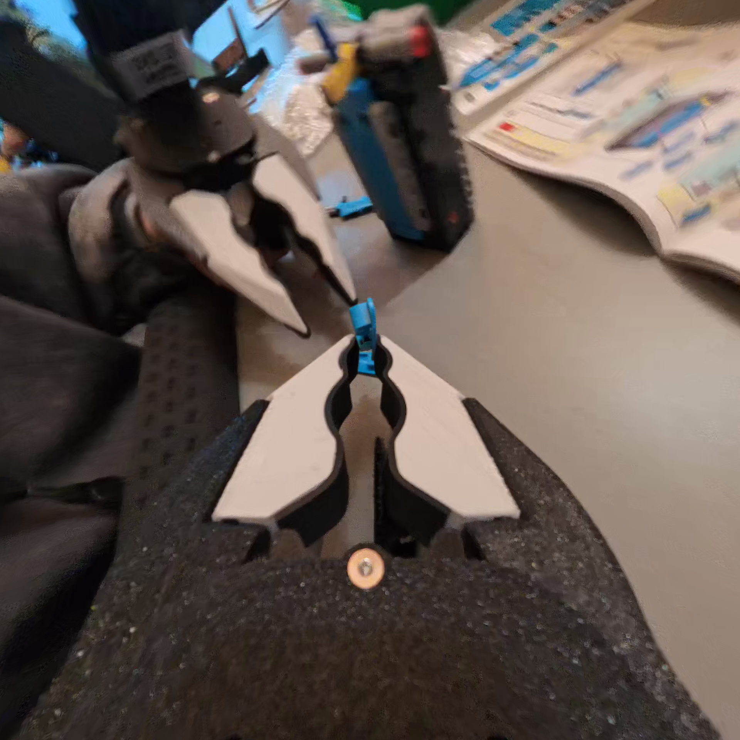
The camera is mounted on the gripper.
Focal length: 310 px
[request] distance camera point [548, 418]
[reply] 144 mm.
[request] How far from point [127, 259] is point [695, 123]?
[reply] 409 mm.
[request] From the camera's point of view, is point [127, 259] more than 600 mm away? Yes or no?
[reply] No.
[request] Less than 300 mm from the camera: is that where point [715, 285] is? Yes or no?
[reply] Yes.
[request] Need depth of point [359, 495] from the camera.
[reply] 167 mm.
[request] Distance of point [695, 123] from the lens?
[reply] 151 mm.
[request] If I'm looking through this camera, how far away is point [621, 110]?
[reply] 186 mm.
